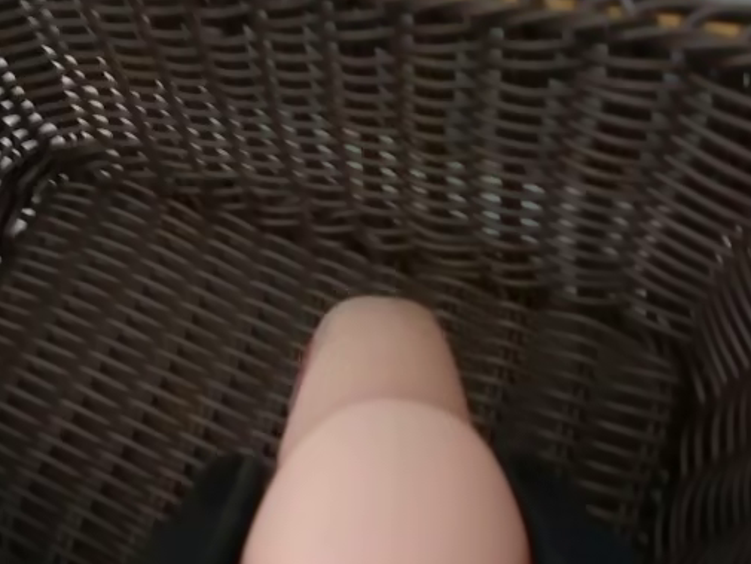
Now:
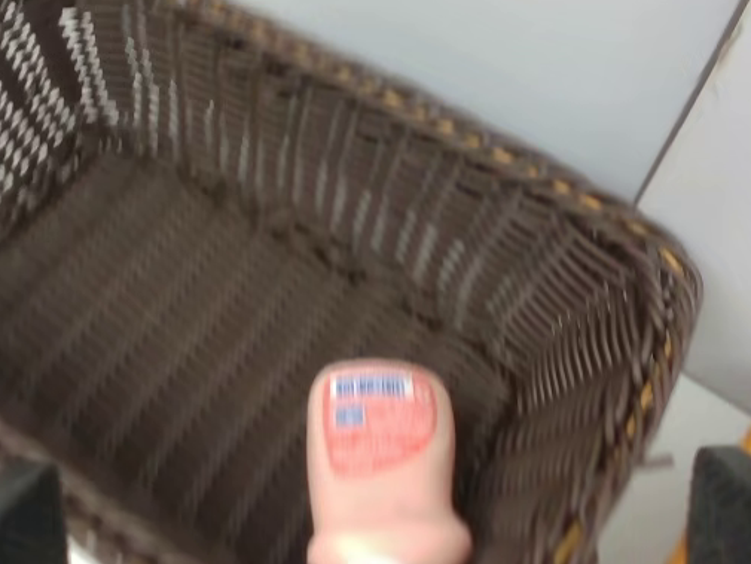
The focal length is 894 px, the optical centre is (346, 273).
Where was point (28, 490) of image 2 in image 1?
on the gripper
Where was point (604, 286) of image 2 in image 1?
out of view
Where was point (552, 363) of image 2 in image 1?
[729, 309]
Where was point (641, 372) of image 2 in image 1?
out of view
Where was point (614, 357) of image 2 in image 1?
out of view
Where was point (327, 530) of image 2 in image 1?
out of view
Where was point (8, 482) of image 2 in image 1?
on the gripper
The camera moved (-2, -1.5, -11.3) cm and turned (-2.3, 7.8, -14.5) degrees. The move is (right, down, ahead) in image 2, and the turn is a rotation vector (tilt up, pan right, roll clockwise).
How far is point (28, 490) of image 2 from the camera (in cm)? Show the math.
Same point in image 1: it moves with the camera, so can't triangulate
Estimated depth ≈ 11.4 cm
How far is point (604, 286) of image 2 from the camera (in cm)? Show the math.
Same point in image 1: out of view, so can't triangulate
Estimated depth ≈ 31.3 cm
